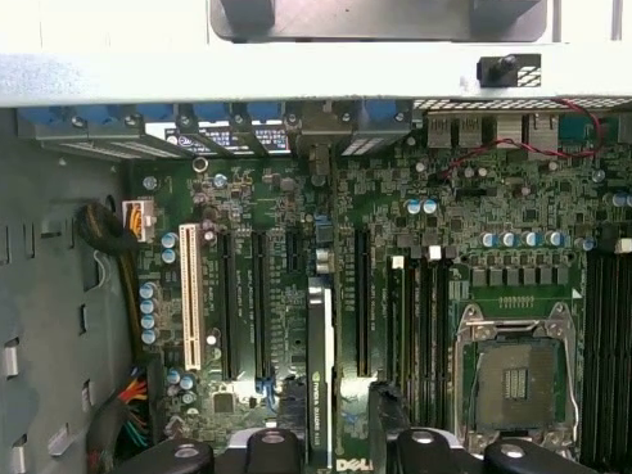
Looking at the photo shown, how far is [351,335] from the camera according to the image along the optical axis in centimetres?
30.8

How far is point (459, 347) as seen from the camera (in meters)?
0.311

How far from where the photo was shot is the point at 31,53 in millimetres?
148

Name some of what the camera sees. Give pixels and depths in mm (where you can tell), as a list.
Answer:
- motherboard (419,278): 306 mm
- gpu (319,373)

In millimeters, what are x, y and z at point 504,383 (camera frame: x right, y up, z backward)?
(117, -91, -313)

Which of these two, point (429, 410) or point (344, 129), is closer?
point (344, 129)

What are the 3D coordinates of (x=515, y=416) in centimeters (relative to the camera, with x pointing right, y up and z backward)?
(12.6, -11.3, -31.5)

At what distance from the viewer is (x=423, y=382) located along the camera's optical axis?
0.312 metres

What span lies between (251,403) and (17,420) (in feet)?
0.475

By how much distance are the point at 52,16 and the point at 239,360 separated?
24.0 centimetres

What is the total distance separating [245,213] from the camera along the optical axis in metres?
0.303

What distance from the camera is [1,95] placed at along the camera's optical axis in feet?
0.491

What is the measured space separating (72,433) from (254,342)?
4.37 inches

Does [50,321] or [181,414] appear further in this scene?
[181,414]

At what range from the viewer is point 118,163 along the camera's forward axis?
29.3cm

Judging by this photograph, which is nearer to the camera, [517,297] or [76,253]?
[76,253]

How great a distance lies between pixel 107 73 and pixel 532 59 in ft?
0.420

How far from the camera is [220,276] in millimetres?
300
